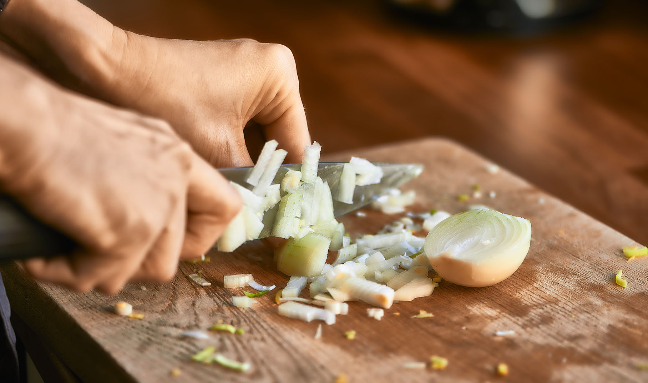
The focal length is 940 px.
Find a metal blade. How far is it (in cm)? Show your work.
Pixel: (333, 180)
Endpoints: (226, 178), (422, 170)
Apparent size = √((422 − 226)² + (178 − 170)²) = 196 px
Physical size ≈ 14.2 cm
Distance from the camera = focal length × physical size / apparent size = 940 × 14.2 / 196 = 68.1 cm
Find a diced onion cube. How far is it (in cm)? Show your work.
Pixel: (306, 313)
Endpoints: (278, 308), (334, 318)
Apparent size = √((334 − 278)² + (318 − 308)²) = 57 px
Physical size ≈ 3.4 cm
Distance from the camera = focal length × physical size / apparent size = 940 × 3.4 / 57 = 56.1 cm
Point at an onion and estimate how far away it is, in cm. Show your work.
Pixel: (471, 250)
Endpoints: (428, 255), (530, 238)
Apparent size = √((530 − 428)² + (255 − 238)²) = 103 px
Physical size ≈ 6.4 cm
Distance from the camera = focal length × physical size / apparent size = 940 × 6.4 / 103 = 58.4 cm
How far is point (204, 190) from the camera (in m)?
0.496
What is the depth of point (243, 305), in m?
0.568
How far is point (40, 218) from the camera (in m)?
0.461
